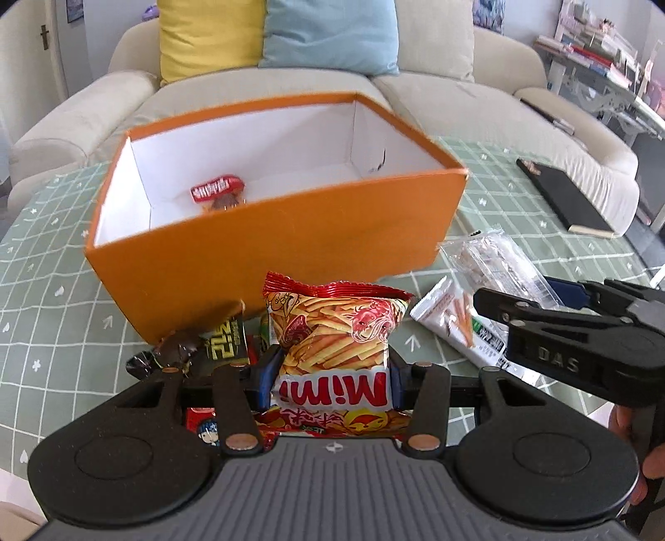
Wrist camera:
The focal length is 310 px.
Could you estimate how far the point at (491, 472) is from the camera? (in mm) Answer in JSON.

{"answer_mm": 46}

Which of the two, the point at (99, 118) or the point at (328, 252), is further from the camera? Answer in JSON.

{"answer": "point at (99, 118)"}

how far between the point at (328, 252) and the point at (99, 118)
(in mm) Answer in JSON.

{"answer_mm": 790}

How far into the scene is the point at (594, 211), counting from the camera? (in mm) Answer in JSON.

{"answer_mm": 421}

